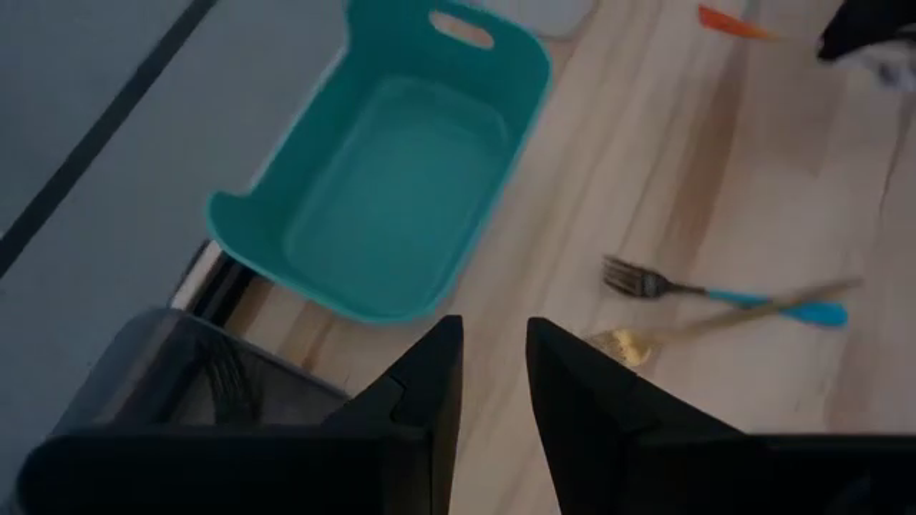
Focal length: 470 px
Q: Checking alignment with the gold fork located at (627, 344): does the arm go left or right? Return JSON.
A: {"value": "right"}
Q: Checking alignment with the dark fork located at (637, 281): does the arm go left or right? Return JSON.
A: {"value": "right"}
Q: How far forward until the jaws are level with the dark fork located at (637, 281), in inches? Return JSON.
A: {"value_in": 7.8}
Q: Is the gold fork located at (627, 344) still farther away than 5 in along the line the tool tip is pointing? Return JSON.
A: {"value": true}
Q: Looking through the gripper camera, what's the vertical distance between the gripper's aim line and the gold fork located at (627, 344), in inches? Return JSON. Count up as positive.
A: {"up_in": -4.0}
